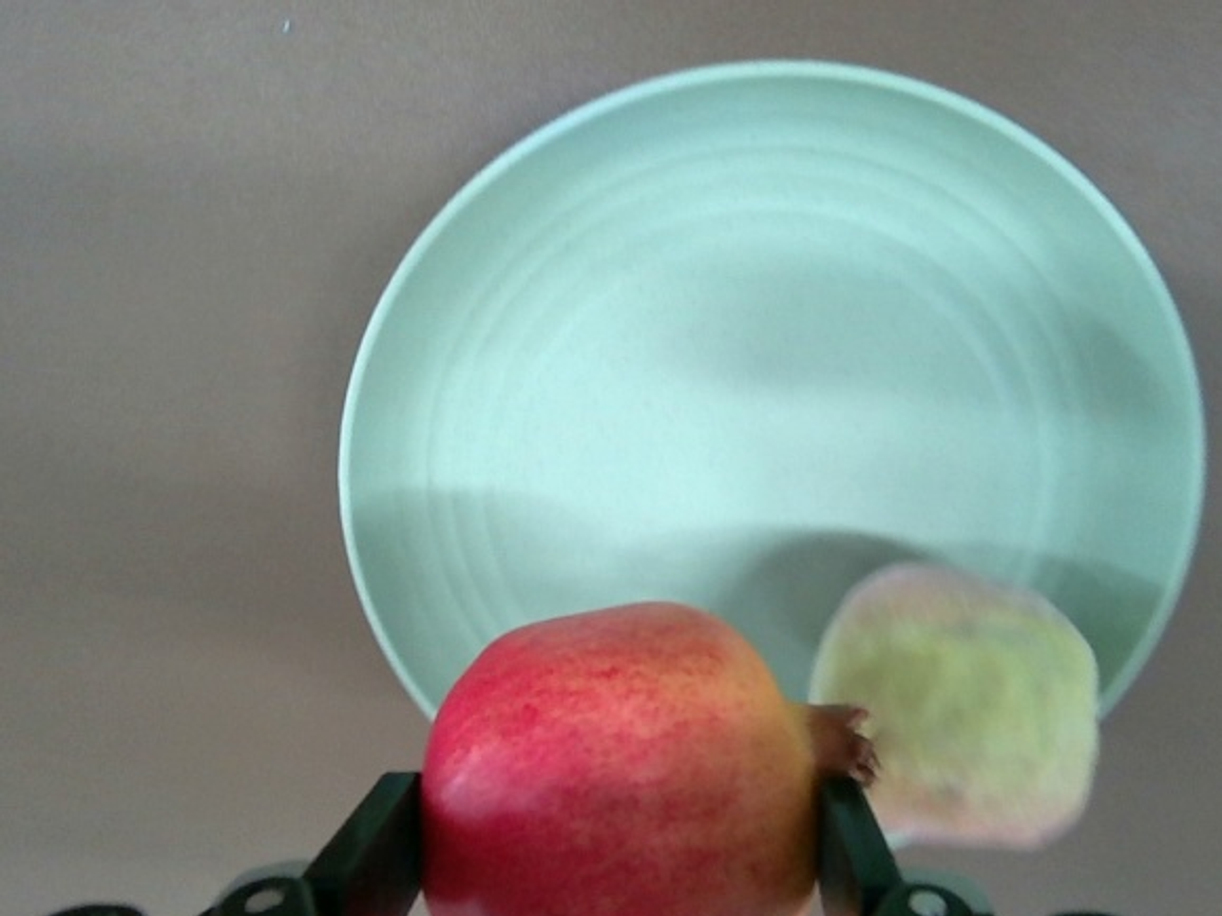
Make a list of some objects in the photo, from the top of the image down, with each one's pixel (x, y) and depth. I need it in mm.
green plate: [743, 342]; 223 mm
yellow-green peach: [980, 697]; 192 mm

